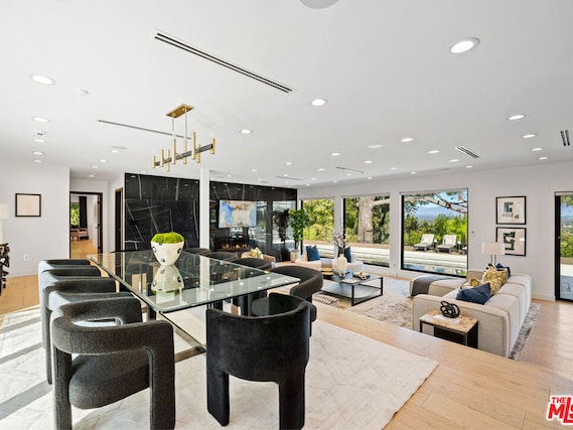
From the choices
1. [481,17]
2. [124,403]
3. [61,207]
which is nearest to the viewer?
[481,17]

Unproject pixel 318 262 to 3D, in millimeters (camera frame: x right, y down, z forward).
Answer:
(812, 1215, 7513)

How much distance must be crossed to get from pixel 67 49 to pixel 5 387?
2.59 m

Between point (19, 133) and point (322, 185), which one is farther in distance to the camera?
point (322, 185)

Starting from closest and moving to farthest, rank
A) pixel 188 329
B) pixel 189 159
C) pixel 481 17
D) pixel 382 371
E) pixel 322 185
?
pixel 481 17
pixel 382 371
pixel 188 329
pixel 189 159
pixel 322 185

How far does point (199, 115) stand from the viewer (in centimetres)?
307

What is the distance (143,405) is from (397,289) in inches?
230

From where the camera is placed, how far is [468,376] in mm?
2452

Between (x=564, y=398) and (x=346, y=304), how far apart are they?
131 inches

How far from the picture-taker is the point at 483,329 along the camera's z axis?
3.38m

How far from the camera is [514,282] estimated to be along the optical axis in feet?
15.6

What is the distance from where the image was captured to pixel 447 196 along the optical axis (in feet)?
24.6

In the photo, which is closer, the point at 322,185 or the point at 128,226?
the point at 128,226

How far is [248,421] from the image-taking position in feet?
6.10

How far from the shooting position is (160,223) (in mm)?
7641

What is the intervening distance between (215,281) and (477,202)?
6710mm

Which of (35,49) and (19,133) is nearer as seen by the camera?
(35,49)

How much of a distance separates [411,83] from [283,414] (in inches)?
101

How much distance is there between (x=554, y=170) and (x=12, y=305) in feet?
32.1

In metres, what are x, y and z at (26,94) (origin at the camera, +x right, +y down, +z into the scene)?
(-2.34, -1.09, 2.51)

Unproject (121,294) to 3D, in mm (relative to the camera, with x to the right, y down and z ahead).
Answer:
(-1285, 617, 2196)

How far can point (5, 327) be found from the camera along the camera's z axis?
11.1 feet

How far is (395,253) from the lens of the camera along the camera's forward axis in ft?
26.9
